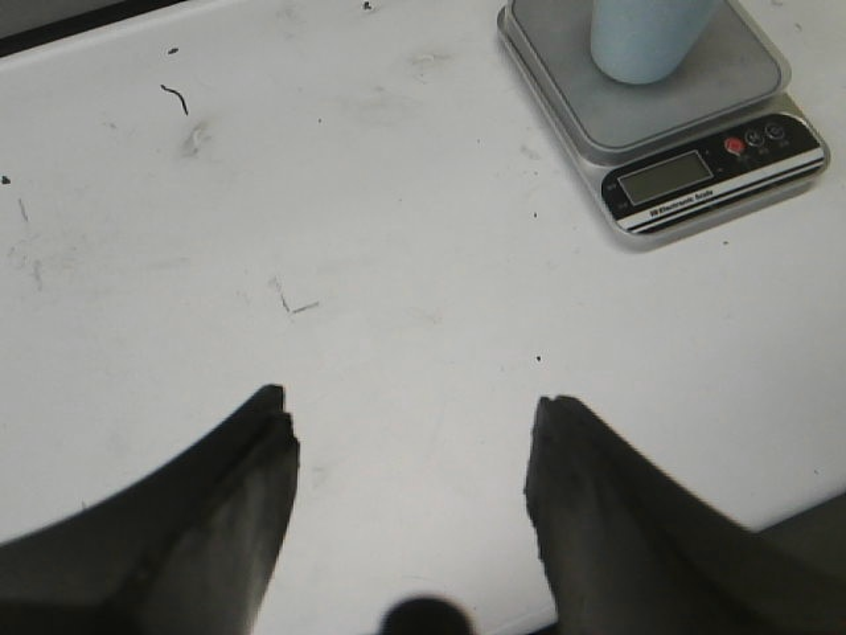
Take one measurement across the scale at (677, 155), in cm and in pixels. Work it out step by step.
Real size: about 14.7 cm
Edge pixels: (566, 147), (763, 34)
Size in the image = sqrt((763 - 566)^2 + (147 - 34)^2) = 227 px
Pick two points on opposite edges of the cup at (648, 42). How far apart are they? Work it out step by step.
Real size: about 5.8 cm
Edge pixels: (591, 42), (694, 42)
Size in the image = 694 - 591 = 103 px
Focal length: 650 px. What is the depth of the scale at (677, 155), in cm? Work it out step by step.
Distance from the camera = focal length * real size / size in the image = 650 * 14.7 / 227 = 42.1 cm
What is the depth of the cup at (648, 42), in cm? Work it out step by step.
Distance from the camera = focal length * real size / size in the image = 650 * 5.8 / 103 = 36.6 cm
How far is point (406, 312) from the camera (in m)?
0.39
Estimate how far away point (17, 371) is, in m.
0.38
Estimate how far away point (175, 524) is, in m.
0.07
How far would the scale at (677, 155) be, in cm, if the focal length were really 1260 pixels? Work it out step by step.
Distance from the camera = focal length * real size / size in the image = 1260 * 14.7 / 227 = 81.6 cm
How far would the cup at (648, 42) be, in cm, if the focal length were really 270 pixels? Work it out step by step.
Distance from the camera = focal length * real size / size in the image = 270 * 5.8 / 103 = 15.2 cm
